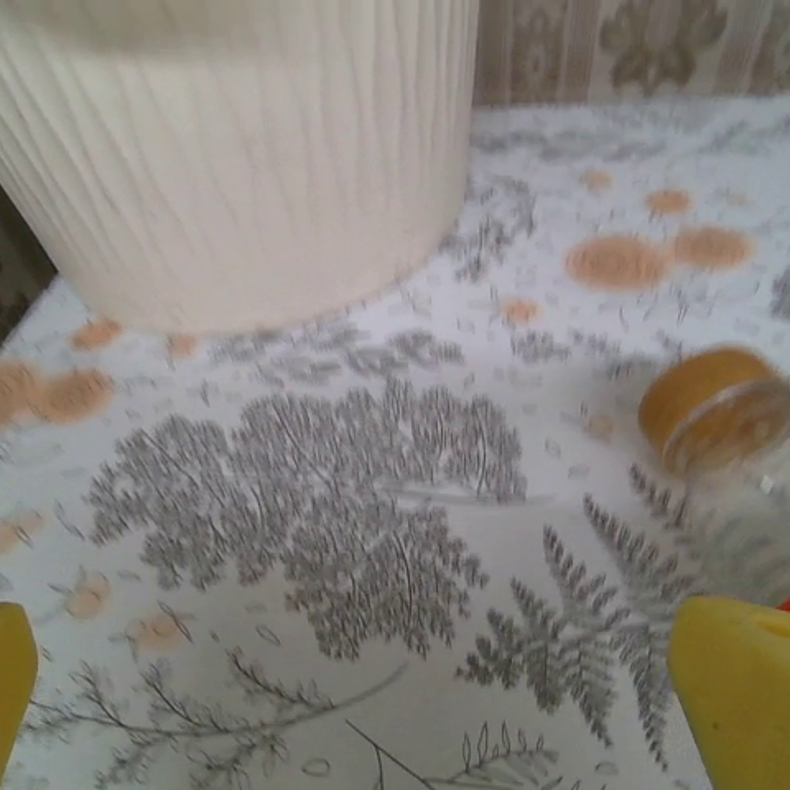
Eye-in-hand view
Question: To center the bin near (218, 148) on the gripper's axis, what sideways and vertical motion is required in inches? Digits only. Count right and up as positive.
Answer: (-1.6, 2.1)

Question: Please say if the orange-capped bottle near (721, 402) is on the left or right of the tool.
Answer: right

Question: How far in front of the tool tip does the bin near (218, 148) sit along the gripper's axis, ignoring sideways offset in inches? Digits only.
Answer: 6.0

